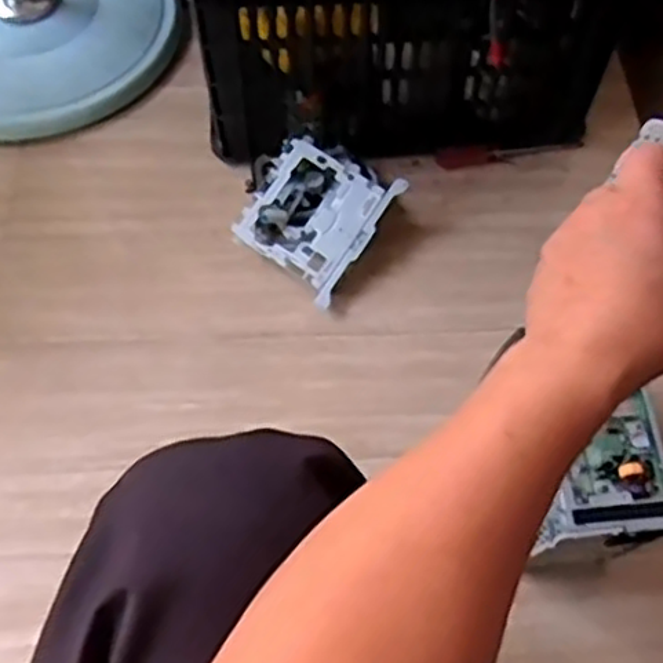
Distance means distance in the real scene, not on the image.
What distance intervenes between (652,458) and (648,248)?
1.267 ft

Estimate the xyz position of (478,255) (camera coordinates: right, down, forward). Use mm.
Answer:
(180, -93, 1034)

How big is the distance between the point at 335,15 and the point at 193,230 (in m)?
0.311

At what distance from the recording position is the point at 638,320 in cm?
36.9

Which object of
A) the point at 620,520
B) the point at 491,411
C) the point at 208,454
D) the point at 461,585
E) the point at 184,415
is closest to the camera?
the point at 461,585

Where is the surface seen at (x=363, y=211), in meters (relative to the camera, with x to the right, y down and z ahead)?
(0.037, -0.138, 0.975)

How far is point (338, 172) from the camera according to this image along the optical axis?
98.7cm

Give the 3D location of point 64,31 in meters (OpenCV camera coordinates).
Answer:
(-0.360, -0.405, 1.137)

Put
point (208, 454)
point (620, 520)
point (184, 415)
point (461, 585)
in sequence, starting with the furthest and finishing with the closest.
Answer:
point (184, 415) → point (620, 520) → point (208, 454) → point (461, 585)

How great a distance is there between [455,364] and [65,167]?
0.536m

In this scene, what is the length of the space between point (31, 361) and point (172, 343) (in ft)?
0.492

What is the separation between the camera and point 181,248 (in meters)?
1.018

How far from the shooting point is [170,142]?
1.083 m

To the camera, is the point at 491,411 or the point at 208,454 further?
the point at 208,454

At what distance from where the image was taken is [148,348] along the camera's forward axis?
0.957m

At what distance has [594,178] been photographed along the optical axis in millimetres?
1113

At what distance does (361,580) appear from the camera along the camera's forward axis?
318 mm

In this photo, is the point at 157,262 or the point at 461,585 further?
the point at 157,262

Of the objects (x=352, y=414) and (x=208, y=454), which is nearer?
(x=208, y=454)

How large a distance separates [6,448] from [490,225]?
0.599 meters

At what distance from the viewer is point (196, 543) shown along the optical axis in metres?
0.367

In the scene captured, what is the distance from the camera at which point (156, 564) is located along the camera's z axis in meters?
0.363

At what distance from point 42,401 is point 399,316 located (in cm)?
39.4
